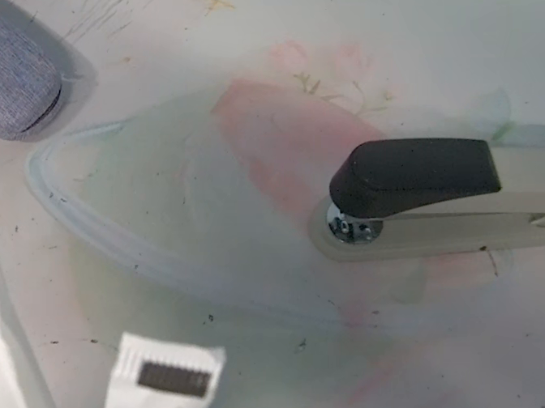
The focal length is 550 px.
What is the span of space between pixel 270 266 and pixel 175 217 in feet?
0.198

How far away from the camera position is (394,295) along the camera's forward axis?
309 mm

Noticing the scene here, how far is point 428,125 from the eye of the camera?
1.187 feet

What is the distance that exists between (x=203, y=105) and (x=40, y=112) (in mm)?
105

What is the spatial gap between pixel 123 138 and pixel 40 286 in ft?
0.346

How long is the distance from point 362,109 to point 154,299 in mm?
166

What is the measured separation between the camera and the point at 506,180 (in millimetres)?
288

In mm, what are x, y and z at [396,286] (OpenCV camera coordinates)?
(59, 41, 311)

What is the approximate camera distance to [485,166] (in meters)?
0.286

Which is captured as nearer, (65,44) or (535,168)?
(535,168)

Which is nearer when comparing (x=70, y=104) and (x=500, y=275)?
(x=500, y=275)

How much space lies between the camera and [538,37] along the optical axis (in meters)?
0.397

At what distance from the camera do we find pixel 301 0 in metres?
0.405

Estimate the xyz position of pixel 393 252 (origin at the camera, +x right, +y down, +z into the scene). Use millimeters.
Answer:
(58, 25, 317)

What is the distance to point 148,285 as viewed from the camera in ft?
0.978

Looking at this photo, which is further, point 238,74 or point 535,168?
point 238,74

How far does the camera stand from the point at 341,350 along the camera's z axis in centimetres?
29.1
